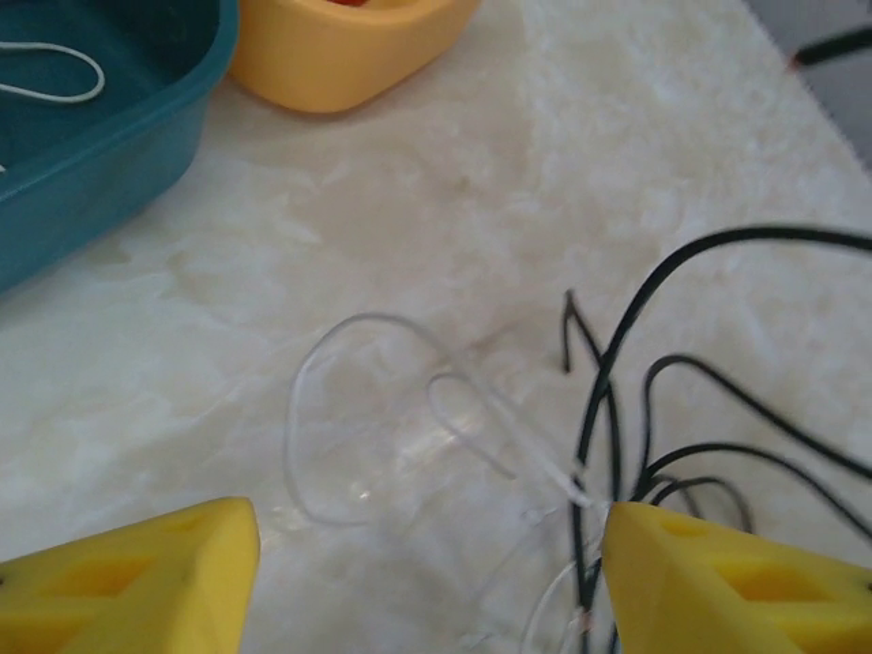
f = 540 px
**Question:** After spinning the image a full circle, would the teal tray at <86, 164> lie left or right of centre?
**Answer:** left

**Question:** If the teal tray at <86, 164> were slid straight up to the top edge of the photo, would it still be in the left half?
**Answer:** yes

